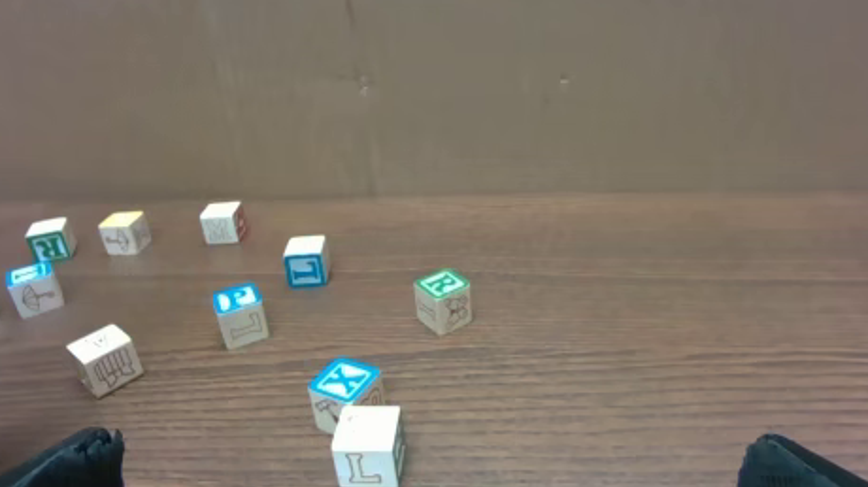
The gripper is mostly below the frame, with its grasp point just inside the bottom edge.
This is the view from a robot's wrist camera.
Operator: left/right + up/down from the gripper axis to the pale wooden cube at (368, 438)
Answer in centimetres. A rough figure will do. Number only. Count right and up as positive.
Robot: -4, -14
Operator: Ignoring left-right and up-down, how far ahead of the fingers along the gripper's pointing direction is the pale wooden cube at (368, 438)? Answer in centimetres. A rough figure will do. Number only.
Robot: 16
